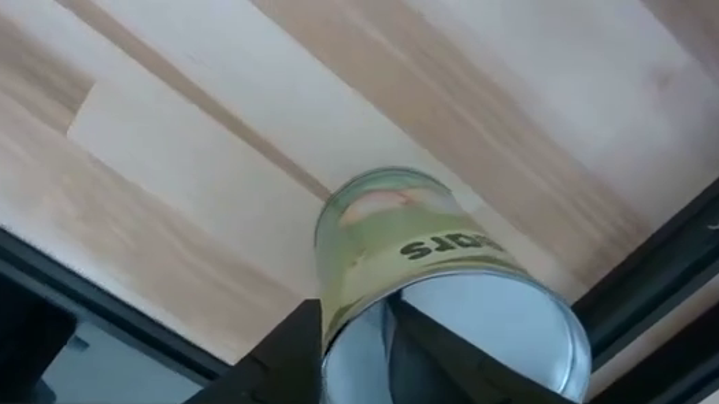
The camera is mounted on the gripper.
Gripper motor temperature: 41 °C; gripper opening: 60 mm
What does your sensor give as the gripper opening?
The gripper opening reads 60 mm.

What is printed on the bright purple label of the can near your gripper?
The label is yellow-green, not purple.

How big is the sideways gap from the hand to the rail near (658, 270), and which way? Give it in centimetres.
14.0 to the right

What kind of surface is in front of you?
It is a light wooden surface made of joined planks in varying tones.

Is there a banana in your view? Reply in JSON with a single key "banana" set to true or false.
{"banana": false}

